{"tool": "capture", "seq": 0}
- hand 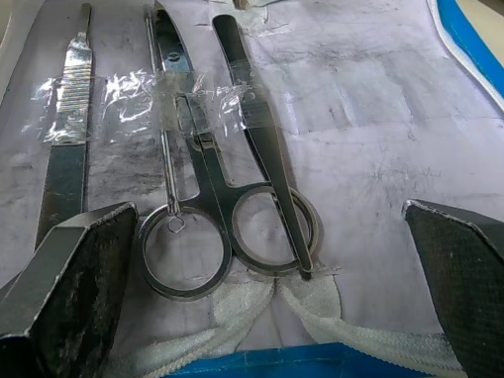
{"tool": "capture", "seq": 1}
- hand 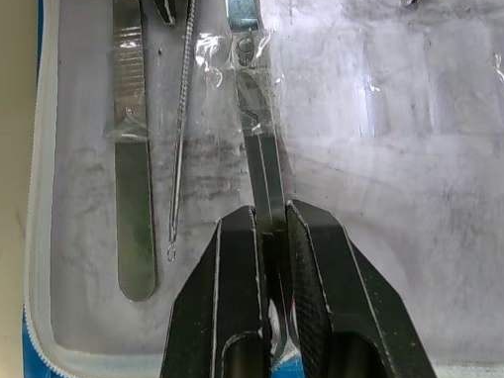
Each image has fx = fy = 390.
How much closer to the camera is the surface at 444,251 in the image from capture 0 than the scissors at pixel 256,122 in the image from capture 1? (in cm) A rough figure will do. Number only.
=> 3
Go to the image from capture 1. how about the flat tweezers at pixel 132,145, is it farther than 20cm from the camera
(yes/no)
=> No.
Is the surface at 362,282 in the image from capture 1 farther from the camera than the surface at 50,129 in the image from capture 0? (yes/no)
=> No.
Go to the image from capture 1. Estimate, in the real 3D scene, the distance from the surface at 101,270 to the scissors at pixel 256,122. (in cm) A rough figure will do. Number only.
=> 6
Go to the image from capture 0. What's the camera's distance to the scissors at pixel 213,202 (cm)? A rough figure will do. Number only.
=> 10
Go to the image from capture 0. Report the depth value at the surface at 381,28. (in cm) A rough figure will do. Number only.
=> 15
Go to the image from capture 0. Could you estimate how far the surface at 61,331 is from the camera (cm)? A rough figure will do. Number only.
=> 6
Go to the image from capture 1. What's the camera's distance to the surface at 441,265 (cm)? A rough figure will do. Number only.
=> 11
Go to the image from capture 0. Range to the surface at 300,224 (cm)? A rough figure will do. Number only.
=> 10
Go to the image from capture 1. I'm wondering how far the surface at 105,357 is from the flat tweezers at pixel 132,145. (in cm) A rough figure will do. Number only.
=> 6
